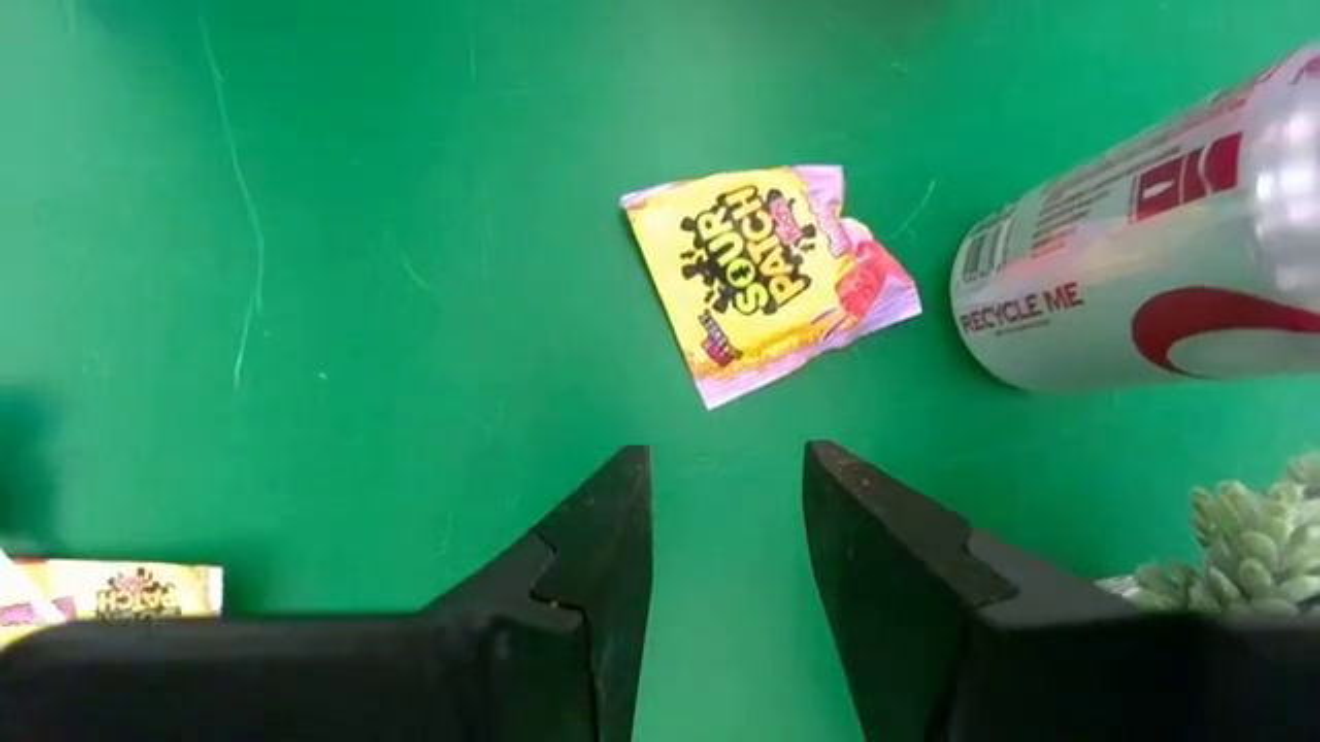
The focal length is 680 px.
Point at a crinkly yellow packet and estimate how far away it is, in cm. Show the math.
Pixel: (780, 281)
Edge pixels: (664, 303), (851, 221)
Span in the image = √((851 - 664)² + (303 - 221)²) = 204 px
Physical span ≈ 6.4 cm
Distance = focal length × physical span / span in the image = 680 × 6.4 / 204 = 21.3 cm
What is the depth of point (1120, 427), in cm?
23.3
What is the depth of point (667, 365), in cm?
22.0
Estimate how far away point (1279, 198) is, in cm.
12.0
